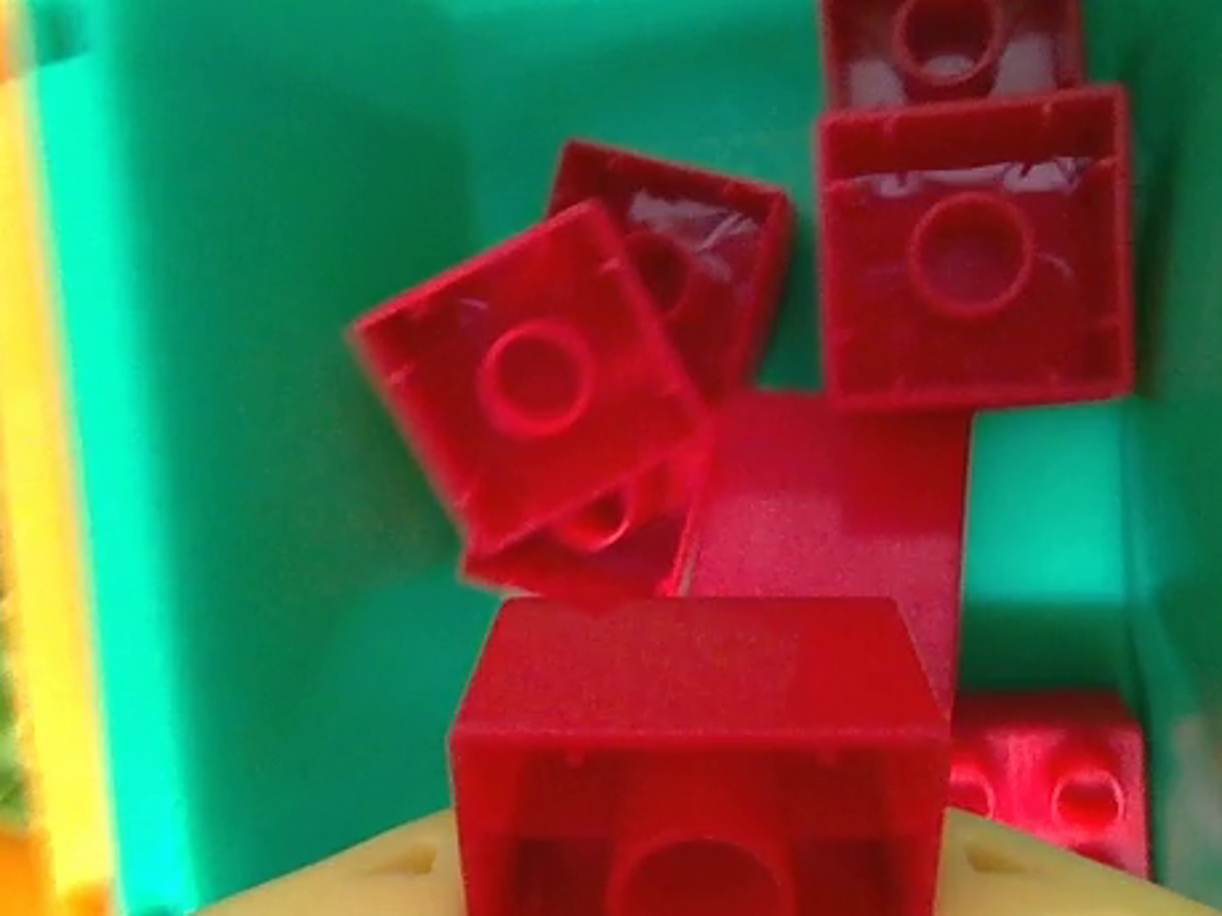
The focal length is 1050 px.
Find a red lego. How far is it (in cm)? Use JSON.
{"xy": [704, 784], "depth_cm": 6.9}
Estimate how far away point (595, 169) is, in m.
0.142
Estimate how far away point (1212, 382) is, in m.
0.101
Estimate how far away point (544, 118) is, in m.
0.163
